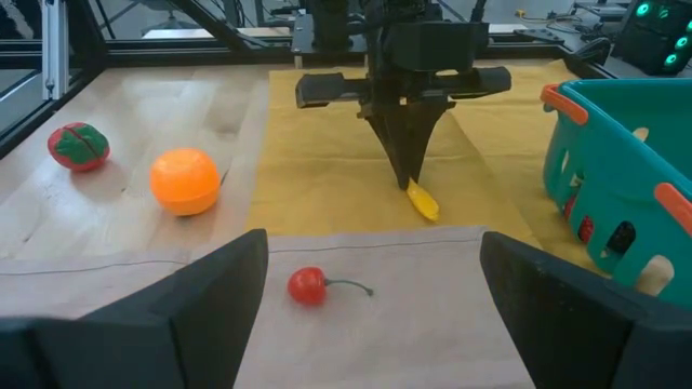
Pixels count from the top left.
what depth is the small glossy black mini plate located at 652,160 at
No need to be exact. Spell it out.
Not found.
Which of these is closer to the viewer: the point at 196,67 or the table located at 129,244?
The table located at 129,244.
